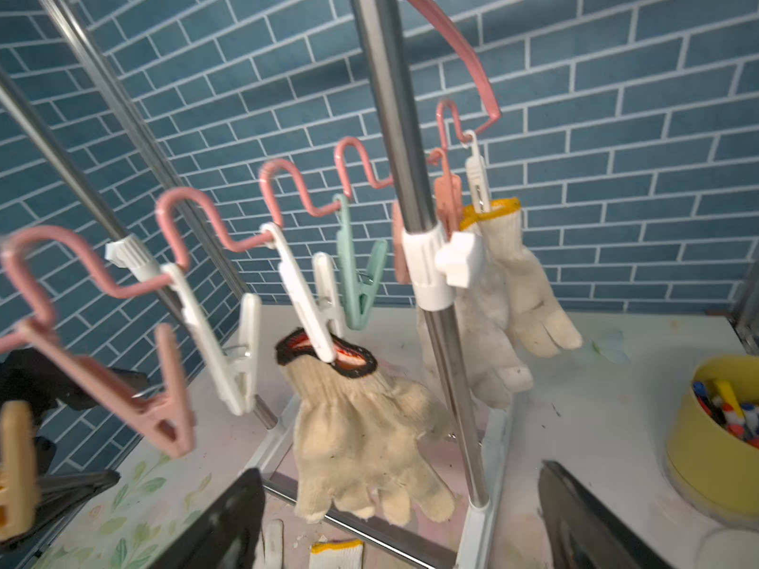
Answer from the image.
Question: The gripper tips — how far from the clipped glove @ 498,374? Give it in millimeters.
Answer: 215

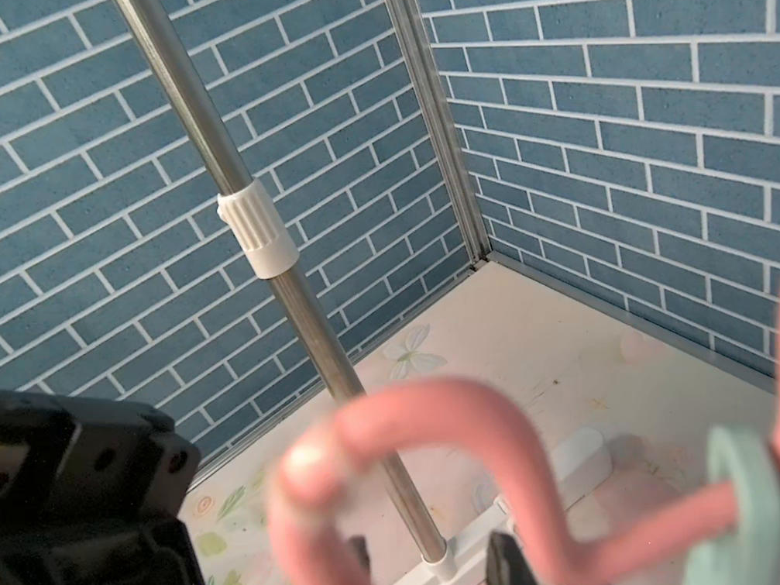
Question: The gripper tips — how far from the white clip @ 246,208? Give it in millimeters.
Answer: 232

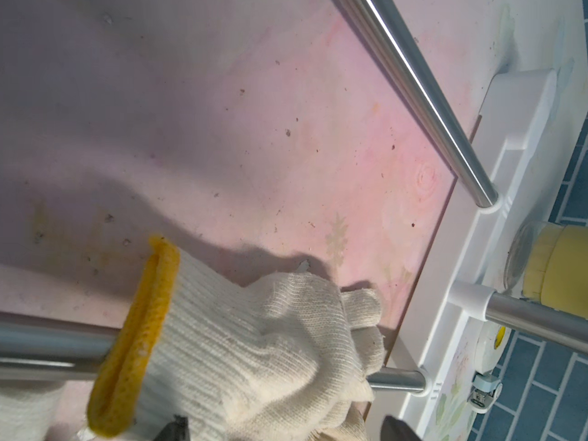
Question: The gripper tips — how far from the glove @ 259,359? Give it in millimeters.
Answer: 31

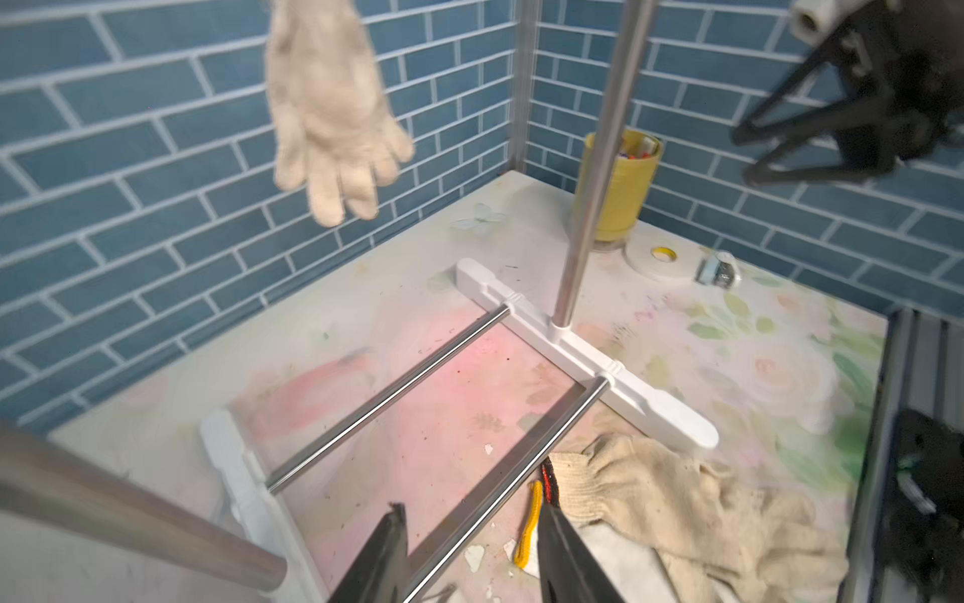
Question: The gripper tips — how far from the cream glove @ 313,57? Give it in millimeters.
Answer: 213

